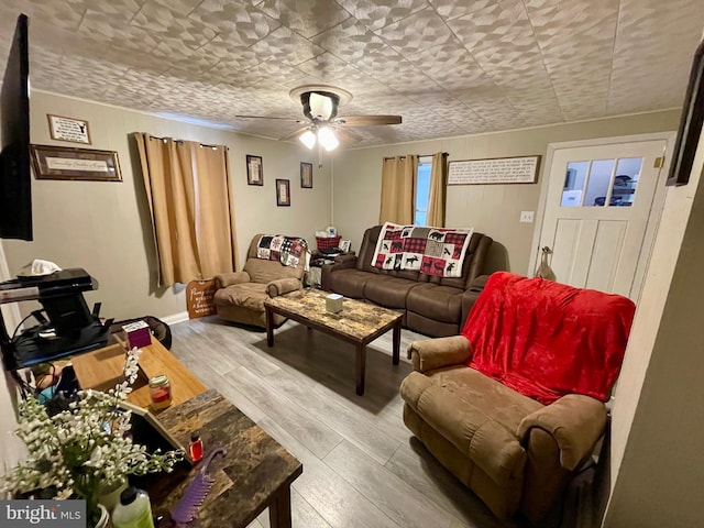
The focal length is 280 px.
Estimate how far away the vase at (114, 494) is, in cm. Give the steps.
Endpoints: (127, 479), (107, 510)
Actual span ≈ 8.3 cm
Span in pixels = √((127 - 107)² + (510 - 479)²) = 37 px
Depth = focal length · actual span / span in pixels = 280 · 8.3 / 37 = 62.8 cm
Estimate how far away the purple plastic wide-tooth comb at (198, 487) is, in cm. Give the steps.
Endpoints: (225, 449), (175, 524)
Actual span ≈ 24.0 cm
Span in pixels = √((225 - 175)² + (524 - 449)²) = 90 px
Depth = focal length · actual span / span in pixels = 280 · 24.0 / 90 = 74.7 cm
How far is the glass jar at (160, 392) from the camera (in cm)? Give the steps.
Endpoints: (158, 375), (163, 409)
Actual span ≈ 15.3 cm
Span in pixels = √((163 - 158)² + (409 - 375)²) = 34 px
Depth = focal length · actual span / span in pixels = 280 · 15.3 / 34 = 126.0 cm
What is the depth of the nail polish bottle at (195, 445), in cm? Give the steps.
Endpoints: (195, 432), (197, 462)
Actual span ≈ 9.3 cm
Span in pixels = √((197 - 195)² + (462 - 432)²) = 30 px
Depth = focal length · actual span / span in pixels = 280 · 9.3 / 30 = 86.8 cm
